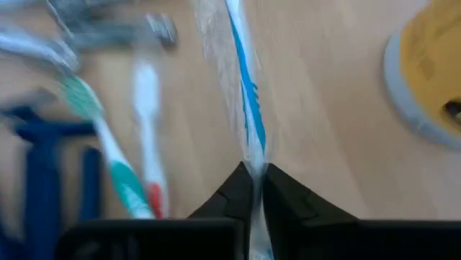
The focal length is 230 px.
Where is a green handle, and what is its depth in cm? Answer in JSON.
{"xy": [127, 183], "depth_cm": 13.3}
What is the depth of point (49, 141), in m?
0.141
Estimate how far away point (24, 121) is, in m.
0.145
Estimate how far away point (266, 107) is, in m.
0.166
